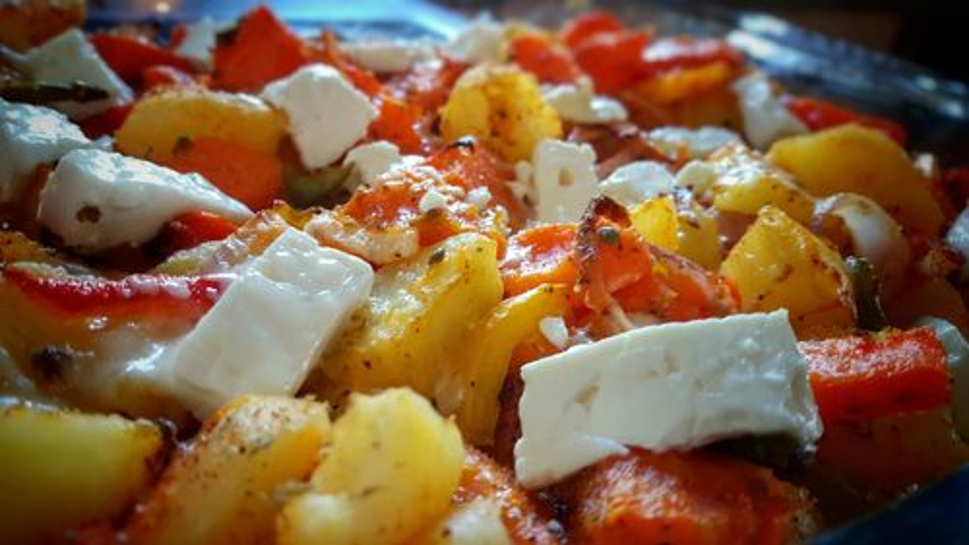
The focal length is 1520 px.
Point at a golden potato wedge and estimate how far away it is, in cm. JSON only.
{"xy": [417, 319], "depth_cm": 17.9}
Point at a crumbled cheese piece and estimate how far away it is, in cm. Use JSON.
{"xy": [123, 200], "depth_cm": 19.8}
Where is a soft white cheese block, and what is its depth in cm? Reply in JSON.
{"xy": [663, 392], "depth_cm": 17.1}
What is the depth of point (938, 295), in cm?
22.0
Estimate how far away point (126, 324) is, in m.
0.18
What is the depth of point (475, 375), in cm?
18.1
